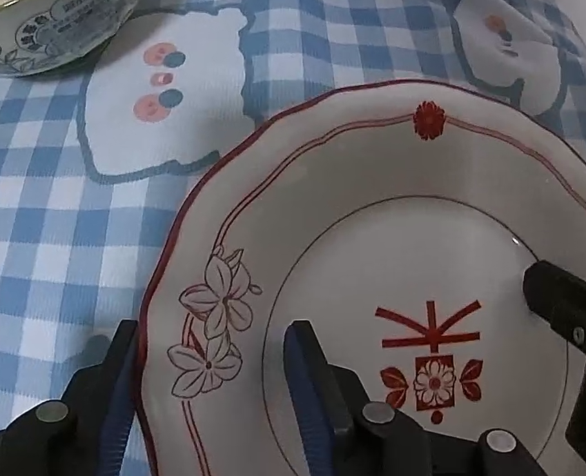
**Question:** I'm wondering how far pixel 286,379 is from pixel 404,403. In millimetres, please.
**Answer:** Estimated: 40 mm.

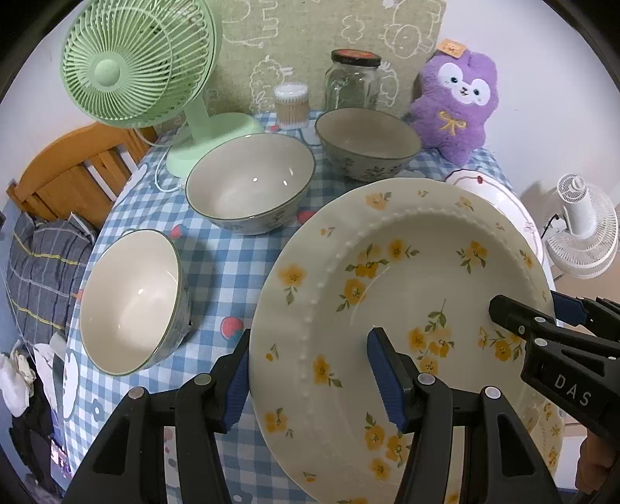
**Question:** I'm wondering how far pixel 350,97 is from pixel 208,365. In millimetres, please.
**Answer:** Estimated: 373 mm.

